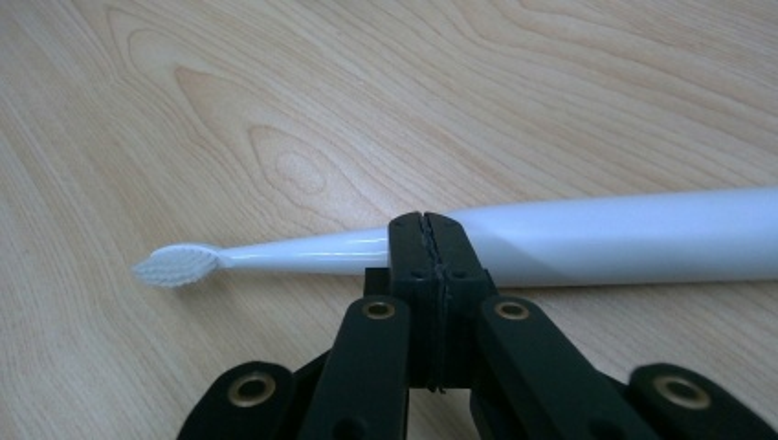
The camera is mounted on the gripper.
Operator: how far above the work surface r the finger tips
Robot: About 2.0 cm
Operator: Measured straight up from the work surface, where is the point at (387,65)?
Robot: About 0.0 cm
